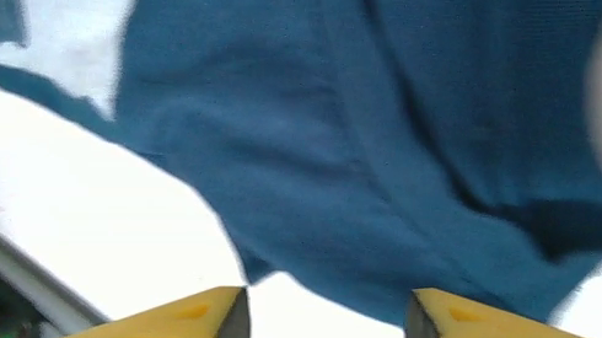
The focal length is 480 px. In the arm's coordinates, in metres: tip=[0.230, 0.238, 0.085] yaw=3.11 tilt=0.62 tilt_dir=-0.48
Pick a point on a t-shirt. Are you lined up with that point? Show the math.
T-shirt: at (342, 36)
Going straight down, the gripper lands at: (437, 215)
Gap right in the picture ≈ -0.036 m
Gap up in the picture ≈ 0.052 m
Picture right, in the arm's axes = (cos(yaw), sin(yaw)) = (cos(3.11), sin(3.11)) = (-1.000, 0.032)
Picture up, in the arm's axes = (-sin(yaw), cos(yaw)) = (-0.032, -1.000)
Move = gap right × picture right + gap up × picture up = -0.036 × (-1.000, 0.032) + 0.052 × (-0.032, -1.000) = (0.034, -0.053) m
Goal = tip + move = (0.230, 0.238) + (0.034, -0.053) = (0.264, 0.185) m
Distance to move = √(0.034² + (-0.053)²) = 0.063 m
Lined up (within 0.02 m)? 0.063 ≥ 0.02, so no
